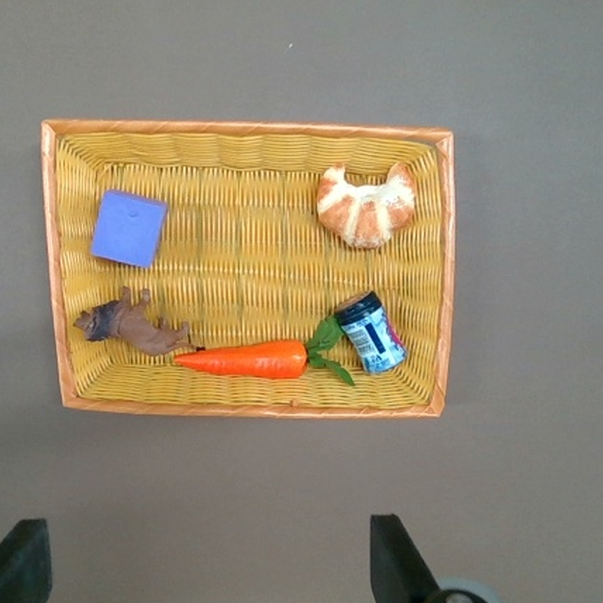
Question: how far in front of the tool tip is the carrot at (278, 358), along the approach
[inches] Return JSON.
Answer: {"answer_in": 16.4}

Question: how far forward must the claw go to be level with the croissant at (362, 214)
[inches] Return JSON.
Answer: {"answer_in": 15.5}

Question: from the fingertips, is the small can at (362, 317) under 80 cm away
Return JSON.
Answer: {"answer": true}

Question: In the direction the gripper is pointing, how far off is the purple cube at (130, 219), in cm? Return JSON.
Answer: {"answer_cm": 37.7}

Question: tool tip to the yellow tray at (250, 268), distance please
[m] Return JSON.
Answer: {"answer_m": 0.449}

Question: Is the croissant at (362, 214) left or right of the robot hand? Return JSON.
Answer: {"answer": "right"}

